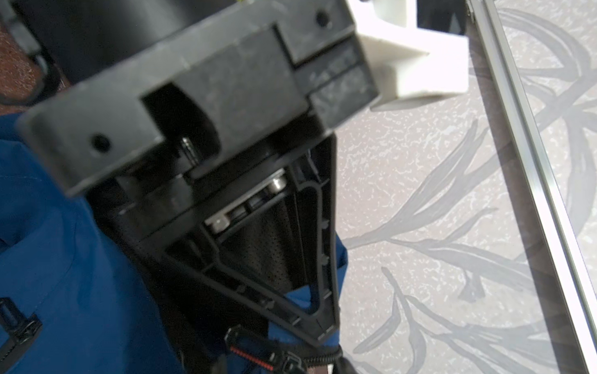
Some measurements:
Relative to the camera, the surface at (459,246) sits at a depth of 50.6 cm.
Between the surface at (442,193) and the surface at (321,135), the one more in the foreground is the surface at (321,135).
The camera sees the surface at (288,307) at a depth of 10.3 cm.
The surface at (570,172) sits 45.6 cm from the camera.
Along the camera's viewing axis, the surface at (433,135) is 58.0 cm out.
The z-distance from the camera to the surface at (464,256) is 49.8 cm.
